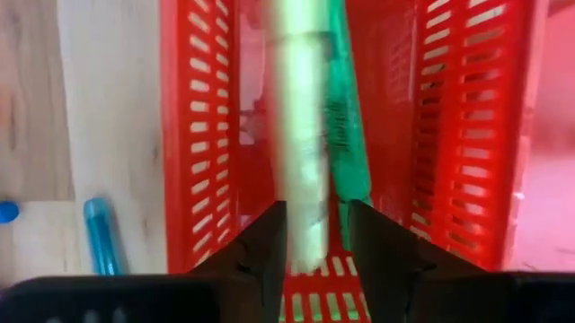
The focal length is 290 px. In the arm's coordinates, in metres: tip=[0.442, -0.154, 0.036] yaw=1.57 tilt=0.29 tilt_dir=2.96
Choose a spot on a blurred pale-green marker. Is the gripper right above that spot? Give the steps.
Blurred pale-green marker: at (301, 135)
Spot straight below the gripper: (318, 204)
Error right in the picture ≈ -0.007 m
Error up in the picture ≈ 0.028 m
Picture right, in the arm's axes = (cos(yaw), sin(yaw)) = (cos(1.57), sin(1.57)) = (0.001, 1.000)
Picture up, in the arm's axes = (-sin(yaw), cos(yaw)) = (-1.000, 0.001)
Move = error right × picture right + error up × picture up = -0.007 × (0.001, 1.000) + 0.028 × (-1.000, 0.001) = (-0.028, -0.007) m
Goal = tip + move = (0.442, -0.154) + (-0.028, -0.007) = (0.414, -0.161) m
Distance to move = √((-0.028)² + (-0.007)²) = 0.029 m
Lined up (within 0.02 m)? 0.029 ≥ 0.02, so no
